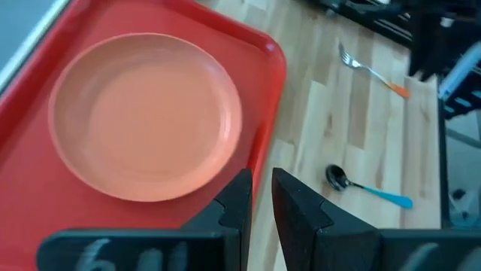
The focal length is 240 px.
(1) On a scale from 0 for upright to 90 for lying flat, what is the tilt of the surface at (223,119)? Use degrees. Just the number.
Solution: 53
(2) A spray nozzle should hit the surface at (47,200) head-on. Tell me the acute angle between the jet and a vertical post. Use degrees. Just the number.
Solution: 1
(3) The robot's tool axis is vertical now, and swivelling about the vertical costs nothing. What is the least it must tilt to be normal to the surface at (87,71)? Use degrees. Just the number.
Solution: 42
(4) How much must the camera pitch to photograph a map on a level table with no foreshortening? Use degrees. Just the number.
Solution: 24
